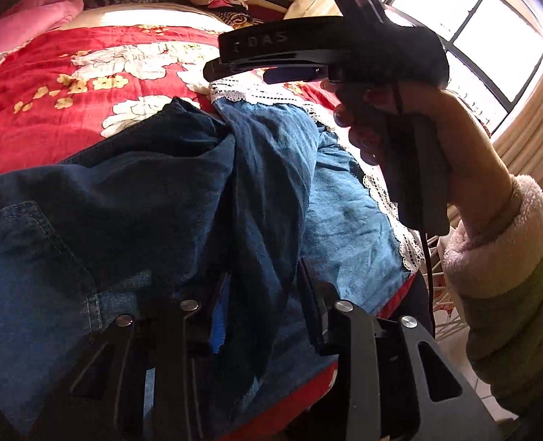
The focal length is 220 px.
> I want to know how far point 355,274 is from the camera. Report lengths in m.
approximately 0.167 m
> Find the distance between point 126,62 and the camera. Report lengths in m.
approximately 0.186 m
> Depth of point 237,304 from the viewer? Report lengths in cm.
approximately 10.8 cm
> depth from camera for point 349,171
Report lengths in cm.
approximately 24.8 cm
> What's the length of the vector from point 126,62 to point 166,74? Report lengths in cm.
approximately 6.8 cm
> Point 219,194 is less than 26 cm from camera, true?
yes
